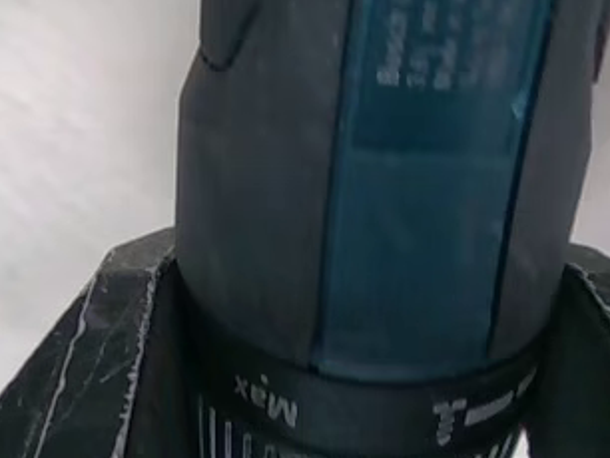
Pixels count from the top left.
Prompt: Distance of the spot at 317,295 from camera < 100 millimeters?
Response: yes

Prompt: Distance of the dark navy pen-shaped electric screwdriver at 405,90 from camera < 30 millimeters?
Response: no

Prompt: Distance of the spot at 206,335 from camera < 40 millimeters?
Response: no

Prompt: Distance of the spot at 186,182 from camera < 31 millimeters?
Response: no

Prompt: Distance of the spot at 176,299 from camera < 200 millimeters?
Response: yes

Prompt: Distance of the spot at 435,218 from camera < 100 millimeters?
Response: yes

